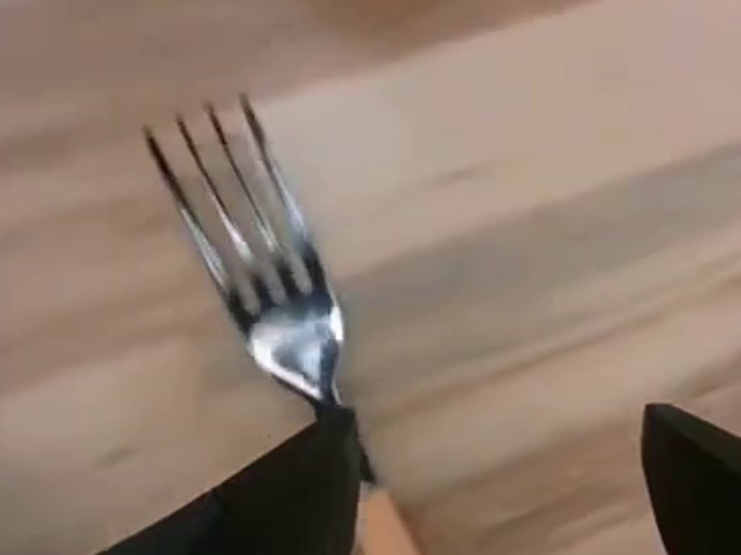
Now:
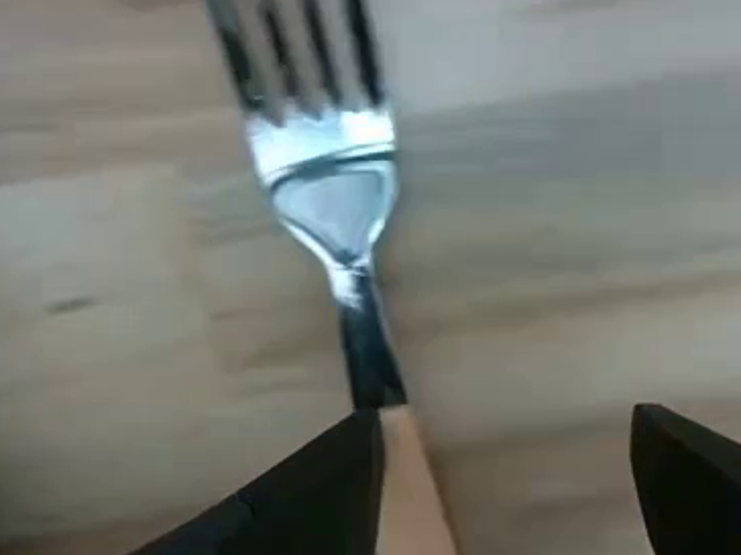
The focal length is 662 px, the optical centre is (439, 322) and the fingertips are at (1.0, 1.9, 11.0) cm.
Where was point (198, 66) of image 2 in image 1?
[178, 267]
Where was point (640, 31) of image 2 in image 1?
[498, 187]
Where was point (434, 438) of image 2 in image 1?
[402, 497]
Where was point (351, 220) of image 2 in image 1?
[315, 356]
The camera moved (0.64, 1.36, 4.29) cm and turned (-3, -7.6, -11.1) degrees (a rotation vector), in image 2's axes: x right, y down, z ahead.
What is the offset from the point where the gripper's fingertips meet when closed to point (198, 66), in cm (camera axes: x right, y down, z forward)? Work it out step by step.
Match in image 1: (178, 267)
Lens distortion: small
Corrected for the turn = (178, 267) rotated by (3, 7.6, 11.1) degrees = (291, 196)
Shift in y = 196 − 66 = 130 px
Pixels from centre = 196 − 322 = -126 px
Depth = (focal length × move down − pixels from centre × move ahead) ÷ shift = (662 × 1.36 − (-126) × 4.29) ÷ 130 = (900.32 − (-540.54)) ÷ 130 = 1440.86 ÷ 130 = 11.1 cm
Right of the camera = (x − centre x) × depth ÷ focal length = (198 − 439) × 11.1 ÷ 662 = -4.0 cm
Down from the camera = (y − centre y) × depth ÷ focal length = (66 − 322) × 11.1 ÷ 662 = -4.3 cm
Offset = (right, down, depth) − fingertips = (-4.0, -4.3, 11.1) − (1.0, 1.9, 11.0) = (-5.0, -6.2, 0.1) cm
Between the fingers? no
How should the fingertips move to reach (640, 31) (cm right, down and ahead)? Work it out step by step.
Match in image 1: (498, 187)
Lens distortion: small
Corrected for the turn = (498, 187) rotated by (3, 7.6, 11.1) degrees = (618, 170)
Shift in y = 170 − 31 = 139 px
Pixels from centre = 170 − 322 = -152 px
Depth = (focal length × move down − pixels from centre × move ahead) ÷ shift = (662 × 1.36 − (-152) × 4.29) ÷ 139 = (900.32 − (-652.08)) ÷ 139 = 1552.4 ÷ 139 = 11.2 cm
Right of the camera = (x − centre x) × depth ÷ focal length = (640 − 439) × 11.2 ÷ 662 = 3.4 cm
Down from the camera = (y − centre y) × depth ÷ focal length = (31 − 322) × 11.2 ÷ 662 = -4.9 cm
Offset = (right, down, depth) − fingertips = (3.4, -4.9, 11.2) − (1.0, 1.9, 11.0) = (2.4, -6.8, 0.2) cm
Between the fingers? no
